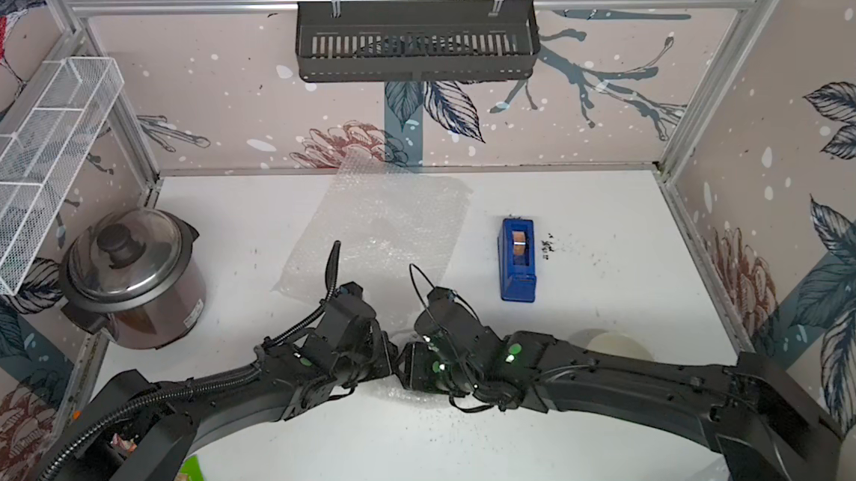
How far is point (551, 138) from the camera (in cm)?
122.6
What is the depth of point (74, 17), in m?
0.954
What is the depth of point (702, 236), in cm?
115.4
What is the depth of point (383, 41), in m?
1.082
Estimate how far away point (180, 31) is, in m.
1.014
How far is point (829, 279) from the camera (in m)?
0.807
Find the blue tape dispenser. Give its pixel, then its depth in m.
(515, 239), 1.025 m
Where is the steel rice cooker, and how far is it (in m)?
(135, 272), 0.858 m
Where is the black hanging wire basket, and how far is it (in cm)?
(355, 45), 108.6 cm
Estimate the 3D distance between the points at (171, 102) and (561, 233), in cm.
85.9
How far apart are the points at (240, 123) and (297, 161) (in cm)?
15.6
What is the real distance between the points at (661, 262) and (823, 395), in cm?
32.9
